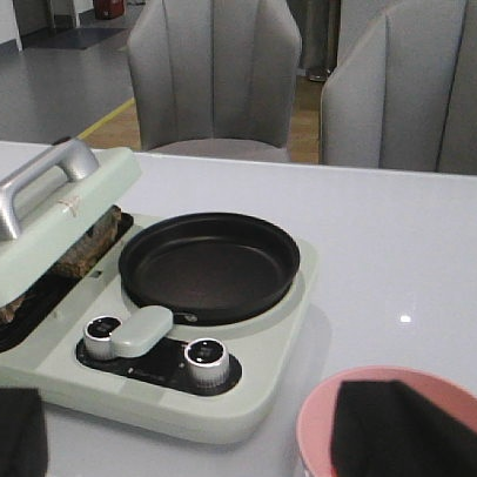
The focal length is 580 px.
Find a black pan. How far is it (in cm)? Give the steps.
Pixel: (219, 269)
Edge pixels: (119, 269), (297, 269)
Size in the image = 297 - 119 = 178 px
Real size ≈ 15.7 cm
Distance from the camera = focal length · real size / size in the image = 580 · 15.7 / 178 = 51.2 cm
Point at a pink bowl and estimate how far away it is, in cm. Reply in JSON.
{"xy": [317, 410], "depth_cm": 39.8}
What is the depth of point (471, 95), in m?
1.15
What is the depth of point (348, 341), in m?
0.53
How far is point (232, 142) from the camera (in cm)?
177.4
